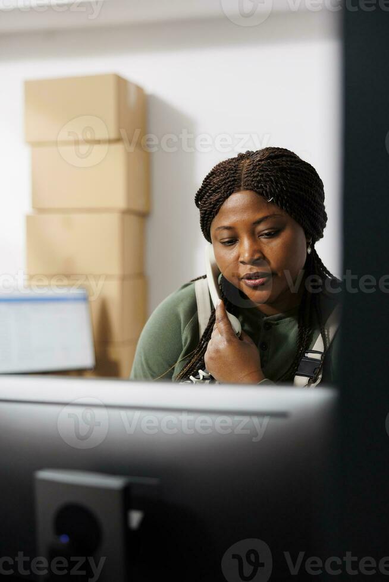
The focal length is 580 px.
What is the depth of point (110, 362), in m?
2.830
